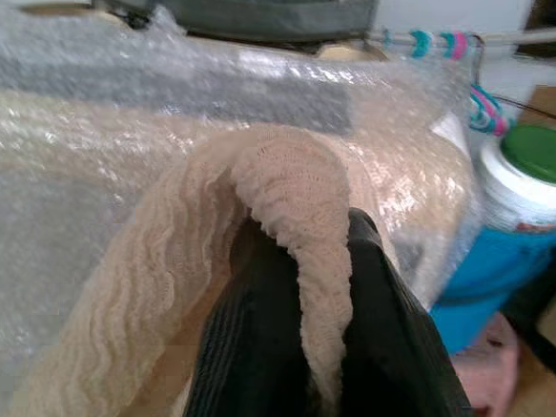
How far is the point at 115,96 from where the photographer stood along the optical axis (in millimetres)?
267

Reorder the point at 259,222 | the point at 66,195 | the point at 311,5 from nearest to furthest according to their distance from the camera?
the point at 259,222 → the point at 66,195 → the point at 311,5

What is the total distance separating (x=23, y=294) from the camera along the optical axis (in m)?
0.28

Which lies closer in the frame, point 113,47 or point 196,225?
point 196,225

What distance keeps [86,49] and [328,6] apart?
36.7 centimetres

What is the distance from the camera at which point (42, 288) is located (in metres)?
0.28

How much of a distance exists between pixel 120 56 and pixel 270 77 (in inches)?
4.49

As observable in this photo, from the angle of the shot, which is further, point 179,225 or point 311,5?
point 311,5

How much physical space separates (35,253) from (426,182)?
0.914 feet

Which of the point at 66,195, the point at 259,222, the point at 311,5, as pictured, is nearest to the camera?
the point at 259,222

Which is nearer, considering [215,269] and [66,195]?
[215,269]

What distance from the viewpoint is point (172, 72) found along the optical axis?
28.6cm

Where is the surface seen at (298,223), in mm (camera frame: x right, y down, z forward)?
(3, 2, 61)

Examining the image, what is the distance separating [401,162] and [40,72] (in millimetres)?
264

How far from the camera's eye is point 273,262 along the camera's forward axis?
0.06 meters

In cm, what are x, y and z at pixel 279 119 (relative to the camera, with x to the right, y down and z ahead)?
(0.1, -6.2, 27.1)

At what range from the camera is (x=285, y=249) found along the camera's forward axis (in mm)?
62

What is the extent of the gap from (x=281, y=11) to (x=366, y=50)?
0.13 meters

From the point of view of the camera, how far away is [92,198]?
0.872ft

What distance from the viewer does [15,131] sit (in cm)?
25.2

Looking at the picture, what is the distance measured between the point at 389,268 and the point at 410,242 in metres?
0.23

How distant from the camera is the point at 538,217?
48.1 cm

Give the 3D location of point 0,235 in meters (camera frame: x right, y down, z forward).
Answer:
(-0.198, 0.019, 0.272)
